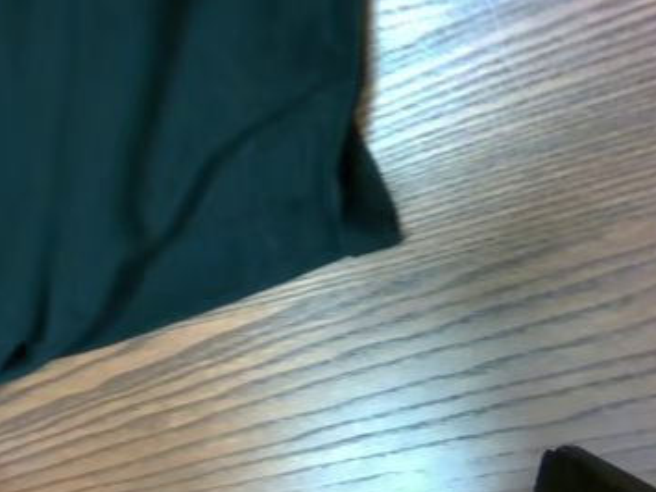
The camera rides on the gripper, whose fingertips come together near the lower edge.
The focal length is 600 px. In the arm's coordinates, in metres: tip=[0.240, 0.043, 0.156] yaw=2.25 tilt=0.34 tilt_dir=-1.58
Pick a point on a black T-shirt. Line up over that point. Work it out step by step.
Black T-shirt: at (17, 150)
Spot straight below the gripper: (362, 259)
Offset right in the picture ≈ -0.165 m
Offset up in the picture ≈ 0.041 m
Picture right, in the arm's axes = (cos(yaw), sin(yaw)) = (cos(2.25), sin(2.25)) = (-0.628, 0.778)
Picture up, in the arm's axes = (-sin(yaw), cos(yaw)) = (-0.778, -0.628)
Move = offset right * picture right + offset up * picture up = -0.165 * (-0.628, 0.778) + 0.041 * (-0.778, -0.628) = (0.072, -0.154) m
Target = tip + move = (0.240, 0.043) + (0.072, -0.154) = (0.312, -0.111) m
Distance to move = sqrt(0.072^2 + (-0.154)^2) = 0.170 m
Lined up before the move (within 0.02 m)? 0.170 >= 0.02, so no
